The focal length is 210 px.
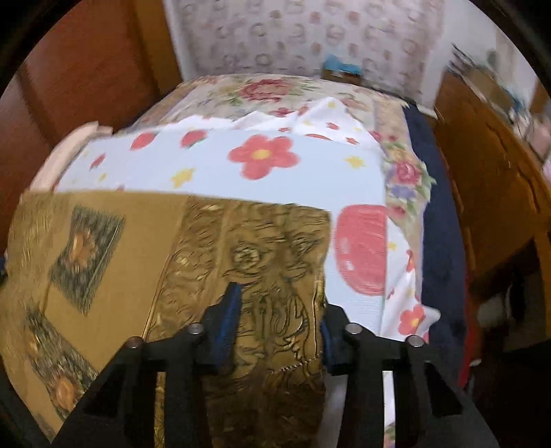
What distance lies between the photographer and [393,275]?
0.366 m

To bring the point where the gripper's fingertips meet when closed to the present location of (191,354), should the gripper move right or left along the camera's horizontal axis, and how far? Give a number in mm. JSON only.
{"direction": "left", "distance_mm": 32}

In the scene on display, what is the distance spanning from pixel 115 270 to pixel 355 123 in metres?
0.690

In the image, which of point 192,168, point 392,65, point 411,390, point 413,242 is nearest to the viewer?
point 411,390

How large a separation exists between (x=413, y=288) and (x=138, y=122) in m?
1.286

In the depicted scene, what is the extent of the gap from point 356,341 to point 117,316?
0.499ft

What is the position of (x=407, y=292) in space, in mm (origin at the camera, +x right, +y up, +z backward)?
(248, -112, -349)

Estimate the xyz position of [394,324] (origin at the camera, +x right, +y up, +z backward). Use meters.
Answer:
(0.197, -0.153, -0.304)

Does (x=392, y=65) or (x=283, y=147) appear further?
(x=392, y=65)

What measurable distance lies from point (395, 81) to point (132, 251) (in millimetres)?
1985

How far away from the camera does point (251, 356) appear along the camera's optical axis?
0.322 feet

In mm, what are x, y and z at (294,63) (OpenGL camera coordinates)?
(147, 1450, -1418)

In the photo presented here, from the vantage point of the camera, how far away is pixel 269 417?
80 mm

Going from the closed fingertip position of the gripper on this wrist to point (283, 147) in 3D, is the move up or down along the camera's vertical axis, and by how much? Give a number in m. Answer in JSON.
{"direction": "up", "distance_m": 0.121}

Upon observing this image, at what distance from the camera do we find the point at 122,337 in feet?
0.351

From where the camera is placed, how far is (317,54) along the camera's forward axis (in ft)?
4.257

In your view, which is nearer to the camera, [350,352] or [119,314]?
[350,352]

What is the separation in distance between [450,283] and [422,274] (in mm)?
86

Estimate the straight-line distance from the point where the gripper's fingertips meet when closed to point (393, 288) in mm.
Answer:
318

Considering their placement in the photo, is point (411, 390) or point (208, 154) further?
point (208, 154)

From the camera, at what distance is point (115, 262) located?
0.450 feet

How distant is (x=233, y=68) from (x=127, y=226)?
211.4 centimetres

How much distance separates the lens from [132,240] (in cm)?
14.8

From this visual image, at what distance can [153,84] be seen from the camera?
3.115 ft

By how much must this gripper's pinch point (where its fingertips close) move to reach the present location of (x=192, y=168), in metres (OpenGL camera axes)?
(-0.084, 0.100, -0.065)

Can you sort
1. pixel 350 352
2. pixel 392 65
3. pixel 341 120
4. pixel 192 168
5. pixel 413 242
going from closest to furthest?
pixel 350 352
pixel 192 168
pixel 413 242
pixel 341 120
pixel 392 65

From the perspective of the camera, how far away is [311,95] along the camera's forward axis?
36.44 inches
